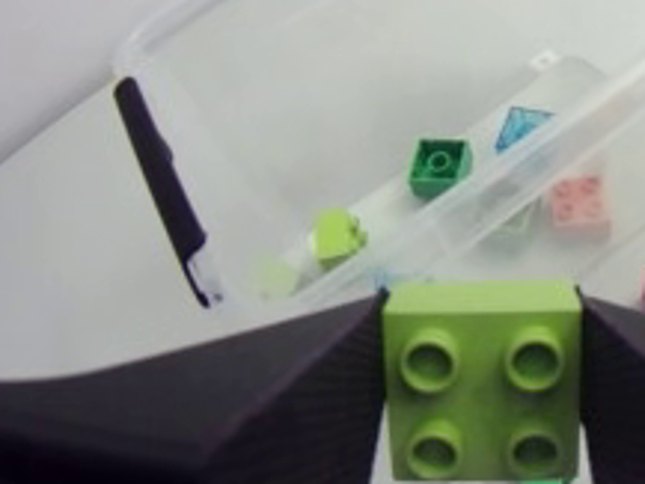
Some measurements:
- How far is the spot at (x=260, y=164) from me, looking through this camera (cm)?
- around 37.4 cm
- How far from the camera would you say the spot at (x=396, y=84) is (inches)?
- around 15.0 in
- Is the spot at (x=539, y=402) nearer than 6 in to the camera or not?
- yes
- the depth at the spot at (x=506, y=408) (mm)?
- around 100 mm
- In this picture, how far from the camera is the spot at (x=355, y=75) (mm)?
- around 366 mm
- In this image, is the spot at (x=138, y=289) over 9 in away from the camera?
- yes
